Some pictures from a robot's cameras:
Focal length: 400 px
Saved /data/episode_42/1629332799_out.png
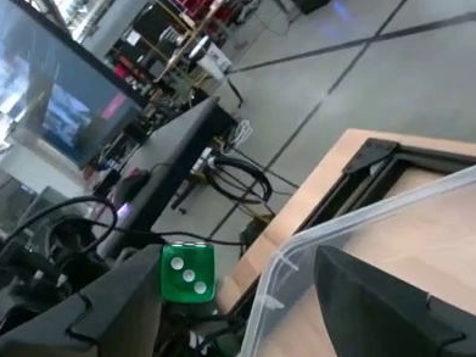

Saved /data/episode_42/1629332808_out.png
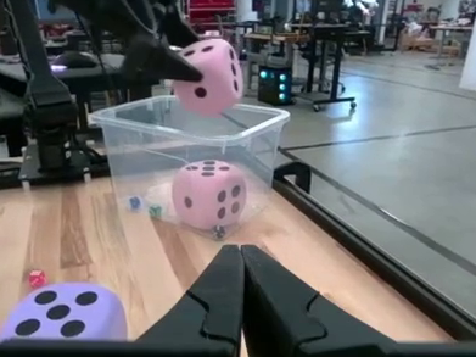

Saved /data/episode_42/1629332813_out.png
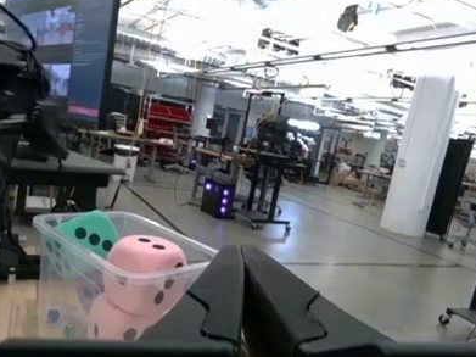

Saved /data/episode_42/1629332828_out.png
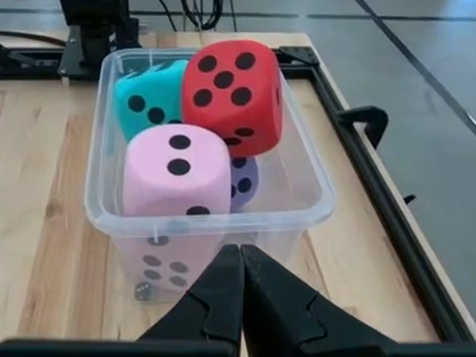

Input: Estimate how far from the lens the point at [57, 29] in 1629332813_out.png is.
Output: around 1113mm
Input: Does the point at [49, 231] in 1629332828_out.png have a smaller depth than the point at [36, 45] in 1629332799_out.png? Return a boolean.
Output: true
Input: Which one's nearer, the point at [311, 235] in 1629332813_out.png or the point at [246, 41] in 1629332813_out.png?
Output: the point at [311, 235] in 1629332813_out.png
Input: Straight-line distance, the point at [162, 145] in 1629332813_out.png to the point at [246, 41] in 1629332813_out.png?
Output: around 2036mm
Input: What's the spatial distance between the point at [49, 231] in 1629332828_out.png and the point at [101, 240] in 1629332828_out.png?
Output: around 61mm
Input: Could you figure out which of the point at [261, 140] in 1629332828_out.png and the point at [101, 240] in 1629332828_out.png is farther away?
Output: the point at [101, 240] in 1629332828_out.png
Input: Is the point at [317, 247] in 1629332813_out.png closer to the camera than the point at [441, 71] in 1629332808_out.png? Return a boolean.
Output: true
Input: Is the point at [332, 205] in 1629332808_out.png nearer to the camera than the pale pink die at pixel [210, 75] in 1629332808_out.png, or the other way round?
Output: the pale pink die at pixel [210, 75] in 1629332808_out.png
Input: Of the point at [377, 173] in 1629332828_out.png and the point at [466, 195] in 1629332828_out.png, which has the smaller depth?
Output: the point at [377, 173] in 1629332828_out.png
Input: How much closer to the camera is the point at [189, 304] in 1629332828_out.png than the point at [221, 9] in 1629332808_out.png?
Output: 5488mm
